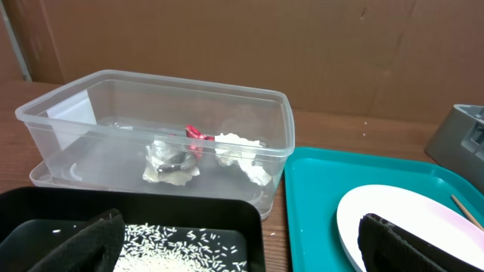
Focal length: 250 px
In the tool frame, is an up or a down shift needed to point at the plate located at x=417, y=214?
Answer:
down
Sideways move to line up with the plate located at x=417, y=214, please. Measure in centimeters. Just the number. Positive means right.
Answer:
+23.4
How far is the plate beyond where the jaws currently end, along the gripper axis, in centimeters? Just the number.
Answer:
17.6
